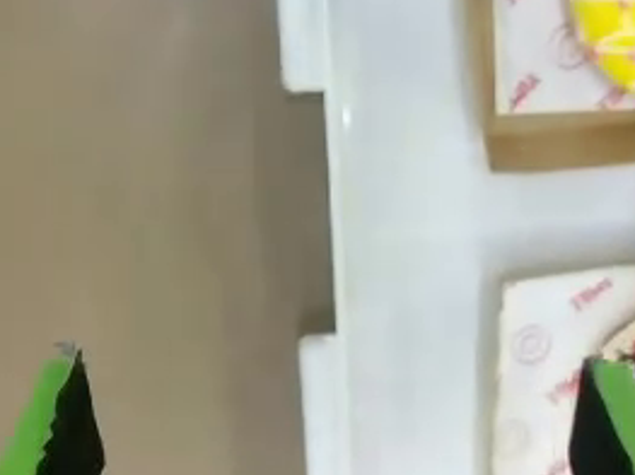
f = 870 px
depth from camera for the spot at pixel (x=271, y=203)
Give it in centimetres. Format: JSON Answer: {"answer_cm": 35.7}
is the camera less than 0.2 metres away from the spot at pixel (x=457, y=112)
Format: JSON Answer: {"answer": false}
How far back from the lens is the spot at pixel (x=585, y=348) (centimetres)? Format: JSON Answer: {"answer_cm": 37.3}
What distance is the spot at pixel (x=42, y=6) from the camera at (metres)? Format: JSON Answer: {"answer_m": 0.331}
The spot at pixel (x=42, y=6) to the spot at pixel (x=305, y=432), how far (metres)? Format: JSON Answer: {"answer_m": 0.205}
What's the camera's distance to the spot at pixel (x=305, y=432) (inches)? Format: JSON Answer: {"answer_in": 14.1}
